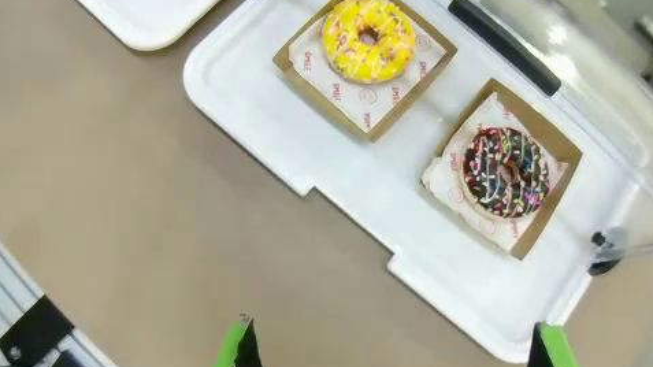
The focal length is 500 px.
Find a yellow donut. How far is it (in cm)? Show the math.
Pixel: (368, 39)
Endpoints: (323, 40), (415, 40)
Span in the image = 415 - 323 = 92 px
Actual span ~ 9.2 cm
Depth = focal length * actual span / span in the image = 500 * 9.2 / 92 = 50.0 cm
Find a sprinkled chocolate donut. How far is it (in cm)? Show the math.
Pixel: (503, 167)
Endpoints: (505, 128), (505, 218)
Span in the image = 218 - 128 = 90 px
Actual span ~ 9.0 cm
Depth = focal length * actual span / span in the image = 500 * 9.0 / 90 = 50.0 cm
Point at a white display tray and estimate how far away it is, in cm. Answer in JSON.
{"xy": [494, 295], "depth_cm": 48.3}
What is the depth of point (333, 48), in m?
0.47
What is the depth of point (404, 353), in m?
0.47
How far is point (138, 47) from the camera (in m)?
0.44
